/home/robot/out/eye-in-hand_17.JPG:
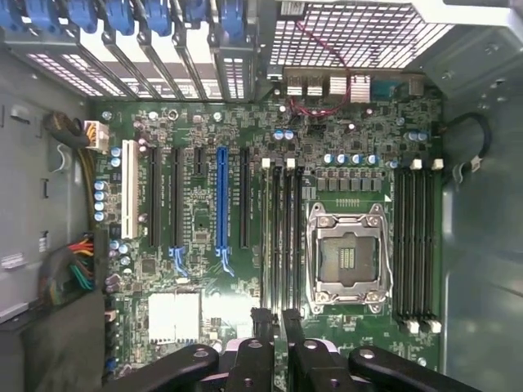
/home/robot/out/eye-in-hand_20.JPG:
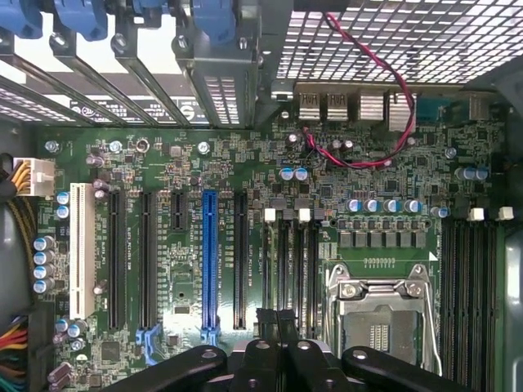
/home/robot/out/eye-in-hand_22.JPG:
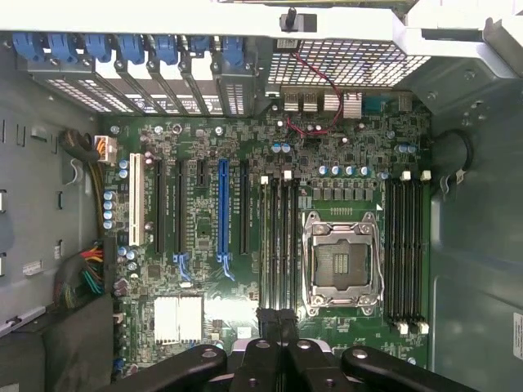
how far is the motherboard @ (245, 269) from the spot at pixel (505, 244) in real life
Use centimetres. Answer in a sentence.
It comes to 21.8 centimetres.
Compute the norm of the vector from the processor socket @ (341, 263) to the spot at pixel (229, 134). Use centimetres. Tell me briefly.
Close to 17.1 centimetres.
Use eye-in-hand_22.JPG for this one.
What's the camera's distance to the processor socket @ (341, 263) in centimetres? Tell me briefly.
32.2 centimetres, roughly.
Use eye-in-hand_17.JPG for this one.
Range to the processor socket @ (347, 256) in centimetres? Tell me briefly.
30.3 centimetres.
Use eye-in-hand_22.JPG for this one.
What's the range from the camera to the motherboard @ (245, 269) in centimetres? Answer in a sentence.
It's roughly 32.1 centimetres from the lens.
